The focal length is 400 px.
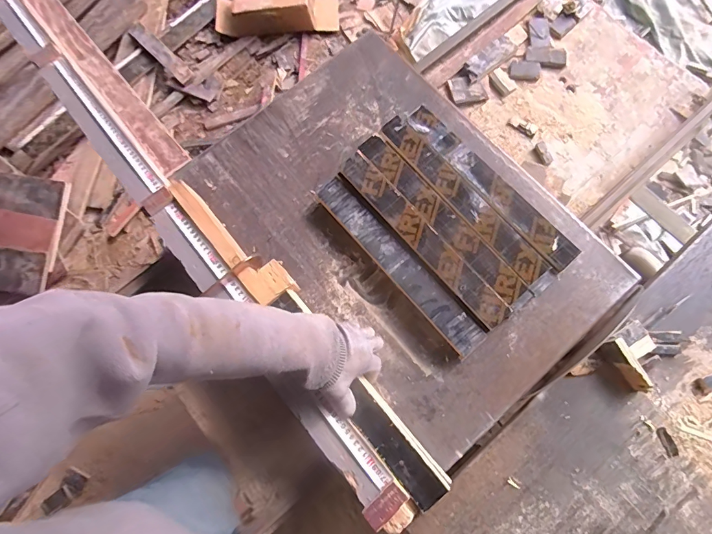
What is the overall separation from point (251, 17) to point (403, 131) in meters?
1.254

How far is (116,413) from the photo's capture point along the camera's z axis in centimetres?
35.8

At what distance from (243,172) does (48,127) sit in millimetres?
1180

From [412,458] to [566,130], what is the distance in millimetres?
710

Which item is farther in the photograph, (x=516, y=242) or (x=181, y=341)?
(x=516, y=242)

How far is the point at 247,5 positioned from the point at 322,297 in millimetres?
1452

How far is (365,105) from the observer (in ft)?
2.594

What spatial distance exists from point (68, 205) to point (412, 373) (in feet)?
4.913

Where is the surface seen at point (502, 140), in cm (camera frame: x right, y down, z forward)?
(31.1, -26.8, 82.2)

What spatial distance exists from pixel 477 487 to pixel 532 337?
246 mm

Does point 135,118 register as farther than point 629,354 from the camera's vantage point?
Yes

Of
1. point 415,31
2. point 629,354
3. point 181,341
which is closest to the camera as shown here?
point 181,341

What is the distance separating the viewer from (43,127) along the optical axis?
153.9 cm

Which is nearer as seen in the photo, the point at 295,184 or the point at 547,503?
the point at 547,503

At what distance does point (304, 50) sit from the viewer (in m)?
1.671

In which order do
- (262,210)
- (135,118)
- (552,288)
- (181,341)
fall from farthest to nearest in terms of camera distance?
(135,118) → (262,210) → (552,288) → (181,341)

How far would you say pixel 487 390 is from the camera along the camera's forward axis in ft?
2.058

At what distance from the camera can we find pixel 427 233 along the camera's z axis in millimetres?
656

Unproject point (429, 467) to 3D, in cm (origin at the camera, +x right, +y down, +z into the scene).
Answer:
(10.4, 28.0, 55.4)

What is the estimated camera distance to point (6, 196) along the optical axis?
5.033 feet

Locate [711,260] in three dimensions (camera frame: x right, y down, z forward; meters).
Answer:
(0.607, -0.012, 0.623)

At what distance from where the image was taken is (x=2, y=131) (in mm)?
1642

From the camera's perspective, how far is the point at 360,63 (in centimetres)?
81.5
